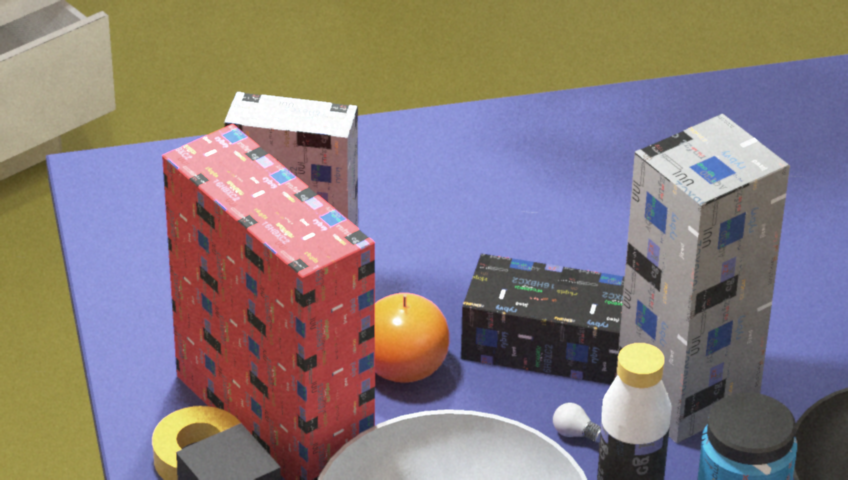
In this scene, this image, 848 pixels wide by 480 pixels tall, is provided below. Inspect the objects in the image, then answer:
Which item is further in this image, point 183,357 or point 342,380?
point 183,357

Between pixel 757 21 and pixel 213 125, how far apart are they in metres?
0.785

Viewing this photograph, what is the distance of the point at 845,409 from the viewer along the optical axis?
181.0 centimetres

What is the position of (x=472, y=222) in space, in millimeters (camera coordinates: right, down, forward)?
(38, -14, 2015)

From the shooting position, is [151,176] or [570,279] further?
[151,176]

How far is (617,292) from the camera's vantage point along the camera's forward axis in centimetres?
187.1

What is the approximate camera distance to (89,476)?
2862mm

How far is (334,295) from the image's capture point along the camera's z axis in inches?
65.97

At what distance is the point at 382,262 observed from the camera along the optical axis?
1.976m

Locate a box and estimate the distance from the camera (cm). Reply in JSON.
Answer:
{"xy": [543, 318], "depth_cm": 184.7}

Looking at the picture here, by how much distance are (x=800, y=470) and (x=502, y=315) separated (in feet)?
0.803

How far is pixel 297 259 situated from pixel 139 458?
236mm

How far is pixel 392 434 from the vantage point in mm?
1765

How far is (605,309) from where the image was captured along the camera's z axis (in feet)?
6.089

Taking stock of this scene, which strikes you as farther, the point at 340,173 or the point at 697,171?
the point at 340,173

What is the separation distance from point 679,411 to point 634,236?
0.435 ft

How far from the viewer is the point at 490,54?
3503mm

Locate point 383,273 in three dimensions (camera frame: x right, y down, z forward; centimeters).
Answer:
(-3.1, 2.6, 196.6)
